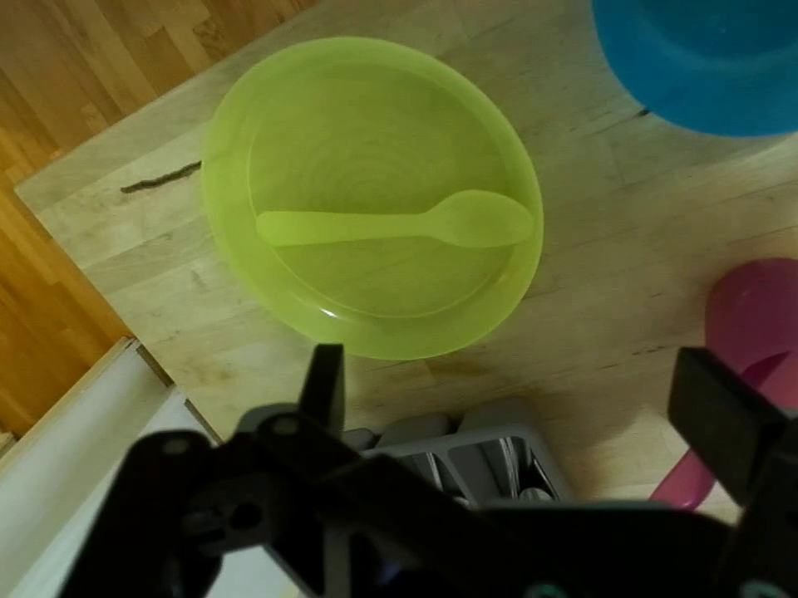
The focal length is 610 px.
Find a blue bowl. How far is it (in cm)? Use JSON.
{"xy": [752, 75], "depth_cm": 24.9}
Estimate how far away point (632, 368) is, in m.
0.356
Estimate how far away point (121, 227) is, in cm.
39.4
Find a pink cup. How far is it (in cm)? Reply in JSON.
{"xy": [777, 307], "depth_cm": 25.7}
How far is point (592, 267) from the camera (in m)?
0.325
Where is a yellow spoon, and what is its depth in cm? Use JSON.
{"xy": [393, 227], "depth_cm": 32.9}
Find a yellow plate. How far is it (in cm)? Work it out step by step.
Location: (368, 134)
Endpoints: (249, 69), (496, 327)
Size in the image = √((496 − 249)² + (327 − 69)²) = 357 px
Physical size ≈ 18.3 cm
Depth = focal length × physical size / size in the image = 610 × 18.3 / 357 = 31.3 cm
